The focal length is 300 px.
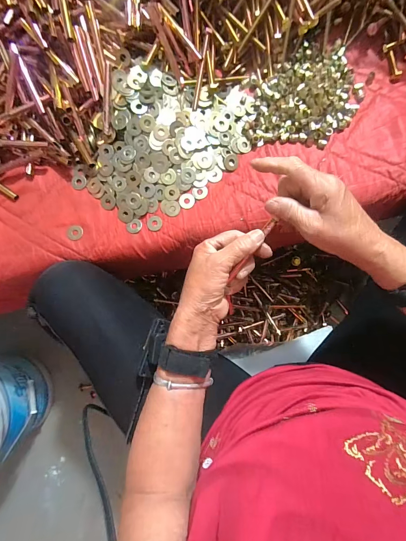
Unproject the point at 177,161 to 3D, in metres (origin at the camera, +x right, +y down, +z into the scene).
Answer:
(-0.035, -0.149, 0.411)

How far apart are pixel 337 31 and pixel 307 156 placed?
0.204 m

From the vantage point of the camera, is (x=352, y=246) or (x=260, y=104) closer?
(x=352, y=246)

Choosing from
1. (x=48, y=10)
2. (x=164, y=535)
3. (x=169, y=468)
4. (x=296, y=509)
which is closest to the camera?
(x=296, y=509)

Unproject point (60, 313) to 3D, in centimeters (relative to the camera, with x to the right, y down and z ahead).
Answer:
(-18.3, 5.6, 38.7)

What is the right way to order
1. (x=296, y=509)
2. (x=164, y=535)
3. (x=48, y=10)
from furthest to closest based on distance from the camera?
(x=48, y=10) → (x=164, y=535) → (x=296, y=509)

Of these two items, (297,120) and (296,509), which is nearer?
(296,509)

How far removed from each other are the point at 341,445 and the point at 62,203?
0.442 meters

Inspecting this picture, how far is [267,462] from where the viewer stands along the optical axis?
0.862 ft

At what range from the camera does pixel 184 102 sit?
415mm

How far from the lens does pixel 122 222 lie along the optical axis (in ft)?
1.382

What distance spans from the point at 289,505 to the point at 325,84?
0.476 metres

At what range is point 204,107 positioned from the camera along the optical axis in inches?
16.29

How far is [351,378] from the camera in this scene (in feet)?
1.180

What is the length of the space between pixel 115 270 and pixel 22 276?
12.6cm

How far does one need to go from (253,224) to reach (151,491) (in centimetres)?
32.5

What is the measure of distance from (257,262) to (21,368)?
2.062ft

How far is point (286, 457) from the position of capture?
26.3 cm

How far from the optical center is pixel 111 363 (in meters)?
0.401

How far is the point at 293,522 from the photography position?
205 mm

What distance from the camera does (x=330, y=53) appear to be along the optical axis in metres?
0.417

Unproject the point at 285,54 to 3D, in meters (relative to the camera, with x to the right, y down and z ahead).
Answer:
(0.116, -0.303, 0.417)

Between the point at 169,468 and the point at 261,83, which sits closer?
the point at 169,468
